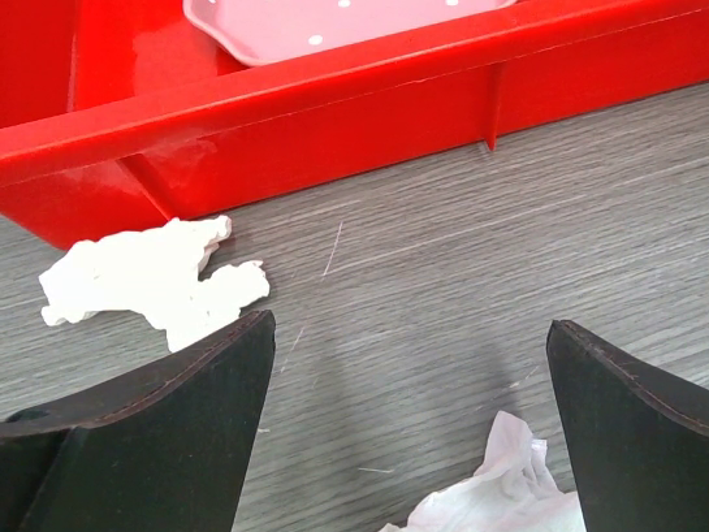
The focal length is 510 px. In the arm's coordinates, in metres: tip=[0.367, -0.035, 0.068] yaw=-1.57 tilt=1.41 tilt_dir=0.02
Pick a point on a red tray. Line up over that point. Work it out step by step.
Red tray: pixel (134, 124)
Spot straight below the gripper: (420, 382)
Error right in the picture ≈ -0.085 m
Error up in the picture ≈ 0.059 m
Picture right, in the arm's axes = (cos(yaw), sin(yaw)) = (cos(-1.57), sin(-1.57)) = (0.001, -1.000)
Picture up, in the arm's axes = (-sin(yaw), cos(yaw)) = (1.000, 0.001)
Move = error right × picture right + error up × picture up = -0.085 × (0.001, -1.000) + 0.059 × (1.000, 0.001) = (0.059, 0.085) m
Goal = tip + move = (0.367, -0.035) + (0.059, 0.085) = (0.426, 0.050) m
Length of the move = √(0.059² + 0.085²) = 0.103 m
Lined up to begin with (within 0.02 m)? 0.103 ≥ 0.02, so no
